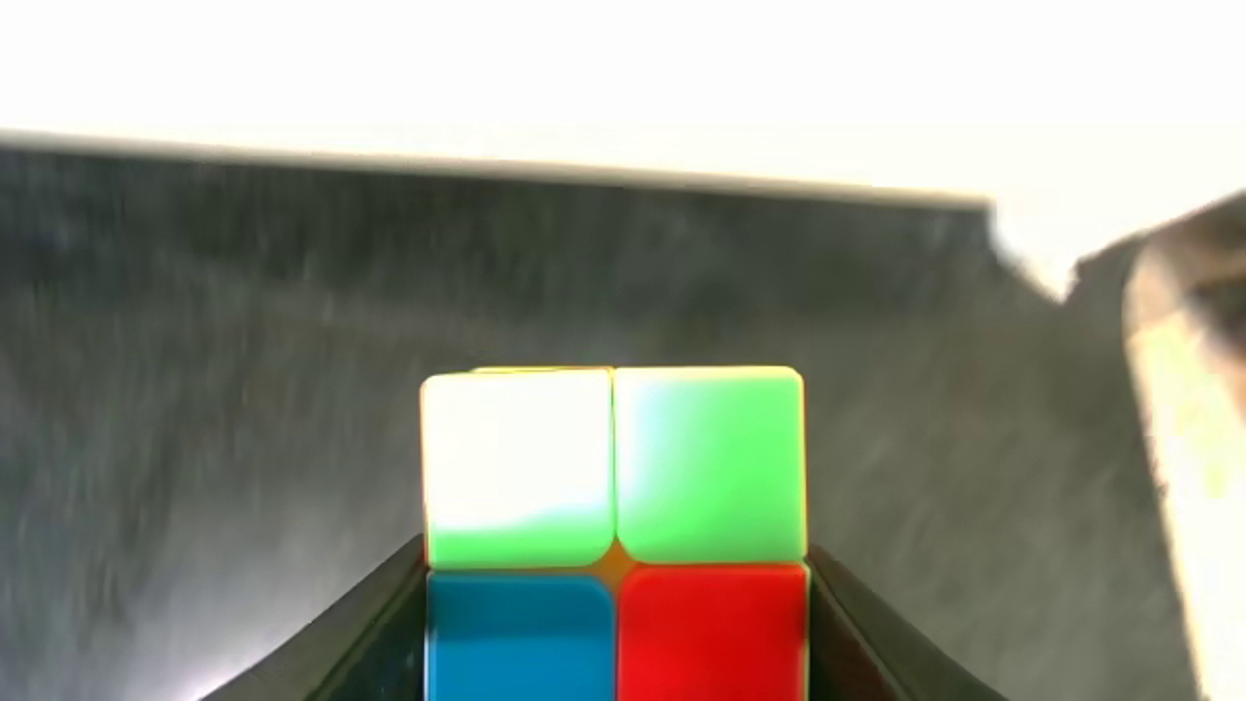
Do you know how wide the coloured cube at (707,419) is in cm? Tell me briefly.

Somewhere near 2.4 centimeters.

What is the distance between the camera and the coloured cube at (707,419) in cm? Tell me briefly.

Approximately 8.3 centimeters.

